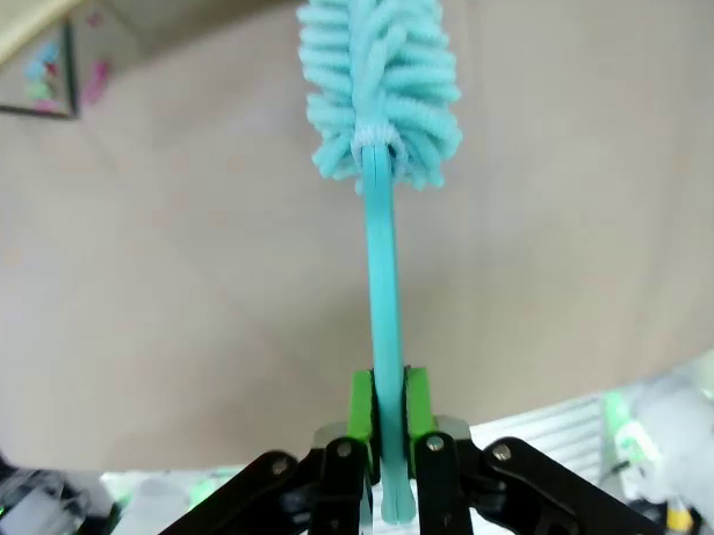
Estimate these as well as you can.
**Question:** What's the front-to-back distance from the teal duster at (380,80) to the surface at (687,130), relative to the camera in meters? Number only.
**Answer:** 0.175

**Question:** What's the front-to-back distance from the surface at (236,333) to the surface at (34,443), relative to the camera in meters? Number only.
**Answer:** 0.062

**Question:** What's the front-to-back distance from the surface at (709,276) to the surface at (595,406), relative to the camera in meters? Number only.
**Answer:** 0.182

**Question:** What's the front-to-back distance from the surface at (245,446) to the surface at (517,425), relative to the camera in meters? Number only.
**Answer:** 0.128

**Question:** From the surface at (517,425), how far is the surface at (34,443) in meters? Number only.
**Answer:** 0.686

**Question:** Length of the straight line joining the teal duster at (380,80) and the surface at (245,446) in meters? Number only.
**Answer:** 0.381

